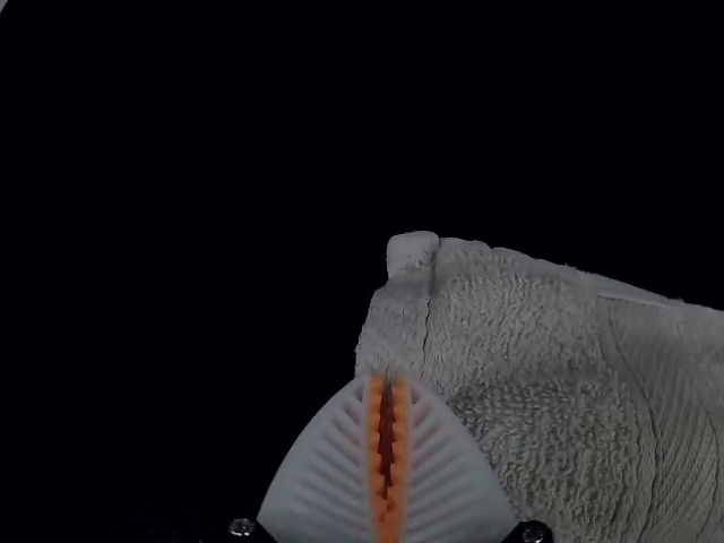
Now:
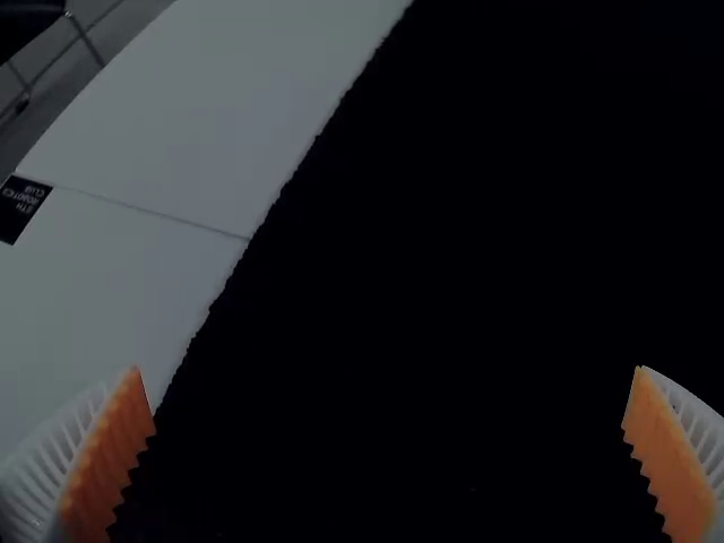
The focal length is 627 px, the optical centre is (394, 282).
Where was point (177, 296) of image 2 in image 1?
out of view
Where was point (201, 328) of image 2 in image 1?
out of view
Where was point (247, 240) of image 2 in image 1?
out of view
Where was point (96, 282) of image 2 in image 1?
out of view
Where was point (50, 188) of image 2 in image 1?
out of view
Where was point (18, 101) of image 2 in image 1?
out of view
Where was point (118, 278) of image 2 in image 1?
out of view
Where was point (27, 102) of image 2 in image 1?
out of view
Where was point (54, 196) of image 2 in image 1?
out of view
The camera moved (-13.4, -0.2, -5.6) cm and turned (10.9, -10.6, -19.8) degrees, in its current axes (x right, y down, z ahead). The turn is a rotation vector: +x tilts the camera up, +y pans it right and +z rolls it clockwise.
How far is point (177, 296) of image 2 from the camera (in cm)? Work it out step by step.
Match in image 1: out of view, so can't triangulate
Estimated depth ≈ 29.4 cm
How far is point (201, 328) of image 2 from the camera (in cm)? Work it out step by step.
Match in image 1: out of view, so can't triangulate
Estimated depth ≈ 26.5 cm
